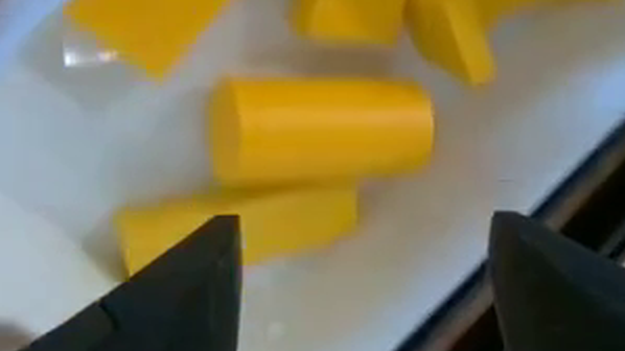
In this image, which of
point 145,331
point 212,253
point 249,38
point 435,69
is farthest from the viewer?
point 435,69

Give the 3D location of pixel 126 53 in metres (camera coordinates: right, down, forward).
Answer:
(-0.048, -0.032, 0.174)

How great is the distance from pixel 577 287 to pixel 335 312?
141 millimetres

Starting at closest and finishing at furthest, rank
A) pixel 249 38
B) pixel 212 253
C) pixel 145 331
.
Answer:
pixel 145 331
pixel 212 253
pixel 249 38

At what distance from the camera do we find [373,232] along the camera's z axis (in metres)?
0.228

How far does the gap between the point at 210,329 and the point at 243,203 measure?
0.124 meters

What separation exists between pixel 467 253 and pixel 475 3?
72 millimetres

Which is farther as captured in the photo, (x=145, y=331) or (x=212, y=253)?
(x=212, y=253)

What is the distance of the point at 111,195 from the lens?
8.22 inches

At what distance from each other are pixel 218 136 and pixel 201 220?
2.7 cm

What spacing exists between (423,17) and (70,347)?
0.504 ft

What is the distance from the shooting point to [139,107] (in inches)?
7.85

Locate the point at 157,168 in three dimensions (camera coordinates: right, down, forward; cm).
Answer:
(-4.8, -0.3, 21.1)

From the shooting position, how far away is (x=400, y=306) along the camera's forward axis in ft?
0.649

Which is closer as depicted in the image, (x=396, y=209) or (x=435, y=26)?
(x=435, y=26)

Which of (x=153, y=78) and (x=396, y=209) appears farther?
(x=396, y=209)

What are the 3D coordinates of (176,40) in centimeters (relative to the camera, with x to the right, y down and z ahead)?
(-3.6, -3.6, 17.7)

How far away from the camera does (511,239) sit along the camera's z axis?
0.098 meters

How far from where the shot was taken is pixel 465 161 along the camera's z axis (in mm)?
220

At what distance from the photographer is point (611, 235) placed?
282mm

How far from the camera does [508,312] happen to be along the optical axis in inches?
3.91

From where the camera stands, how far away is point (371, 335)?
0.199 meters

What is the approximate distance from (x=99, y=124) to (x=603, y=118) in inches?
5.74
